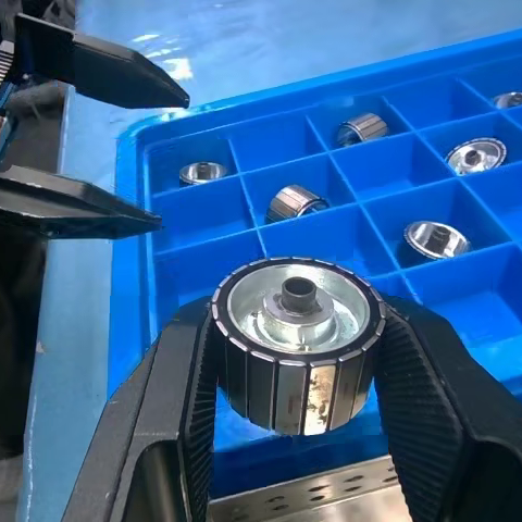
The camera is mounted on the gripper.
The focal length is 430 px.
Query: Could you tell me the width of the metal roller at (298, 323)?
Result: 0.031 m
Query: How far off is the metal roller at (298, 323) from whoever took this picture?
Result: 0.081 m
